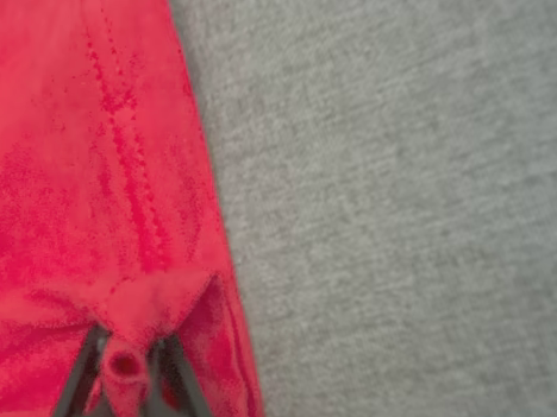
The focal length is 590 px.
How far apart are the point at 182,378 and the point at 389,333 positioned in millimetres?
33

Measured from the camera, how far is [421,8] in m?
0.113

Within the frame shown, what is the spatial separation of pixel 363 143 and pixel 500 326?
0.116 feet

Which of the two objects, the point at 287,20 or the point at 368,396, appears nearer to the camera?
the point at 368,396

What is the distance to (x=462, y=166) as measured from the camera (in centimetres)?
10.3

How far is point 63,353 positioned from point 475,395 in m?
0.066

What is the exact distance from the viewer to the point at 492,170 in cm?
10.2

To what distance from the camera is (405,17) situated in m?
0.113

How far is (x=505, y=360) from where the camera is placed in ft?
0.308

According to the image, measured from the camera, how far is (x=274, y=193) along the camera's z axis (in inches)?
4.21

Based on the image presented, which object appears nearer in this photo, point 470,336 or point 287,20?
point 470,336

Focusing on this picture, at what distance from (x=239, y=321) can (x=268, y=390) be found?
1.2cm

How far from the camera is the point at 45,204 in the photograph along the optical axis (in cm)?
10.7

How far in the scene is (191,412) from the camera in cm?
7.9

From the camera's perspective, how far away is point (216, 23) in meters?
0.120

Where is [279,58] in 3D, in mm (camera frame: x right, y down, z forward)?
(-1, -27, 115)

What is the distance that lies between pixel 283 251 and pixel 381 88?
31mm

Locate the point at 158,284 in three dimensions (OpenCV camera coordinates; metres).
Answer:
(-0.019, 0.012, 0.094)

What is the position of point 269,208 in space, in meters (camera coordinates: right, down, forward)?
(-0.002, 0.000, 0.106)

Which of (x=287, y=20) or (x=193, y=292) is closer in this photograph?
(x=193, y=292)
